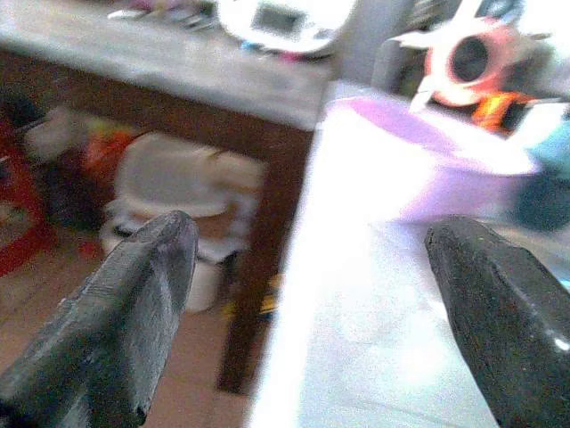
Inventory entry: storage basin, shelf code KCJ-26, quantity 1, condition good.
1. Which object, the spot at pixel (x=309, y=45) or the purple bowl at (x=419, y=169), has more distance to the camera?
spot at pixel (x=309, y=45)
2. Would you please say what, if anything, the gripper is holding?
The gripper is not holding anything.
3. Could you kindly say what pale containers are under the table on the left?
White tubs under the table.
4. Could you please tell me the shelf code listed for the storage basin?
KCJ-26
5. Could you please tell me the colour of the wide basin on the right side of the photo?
The basin is light purple.
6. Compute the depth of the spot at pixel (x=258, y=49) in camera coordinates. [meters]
0.815
